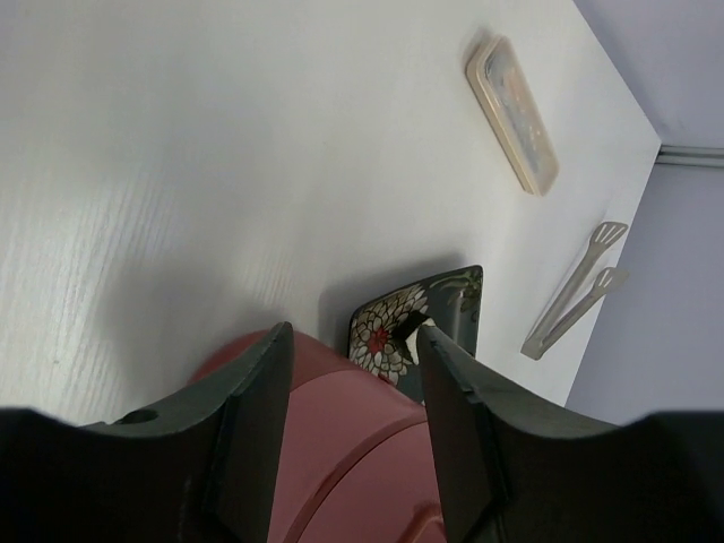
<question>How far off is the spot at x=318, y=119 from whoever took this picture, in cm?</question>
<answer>Looks like 33.4 cm.</answer>
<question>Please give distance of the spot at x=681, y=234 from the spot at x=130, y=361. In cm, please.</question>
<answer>Looks like 93.1 cm.</answer>
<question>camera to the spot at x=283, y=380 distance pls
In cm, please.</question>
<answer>It's roughly 12.5 cm from the lens.</answer>
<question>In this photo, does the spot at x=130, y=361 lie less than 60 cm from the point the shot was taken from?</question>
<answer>Yes.</answer>
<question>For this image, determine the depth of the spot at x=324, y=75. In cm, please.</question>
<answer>It's 32.7 cm away.</answer>
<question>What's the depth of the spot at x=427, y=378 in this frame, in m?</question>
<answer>About 0.130 m.</answer>
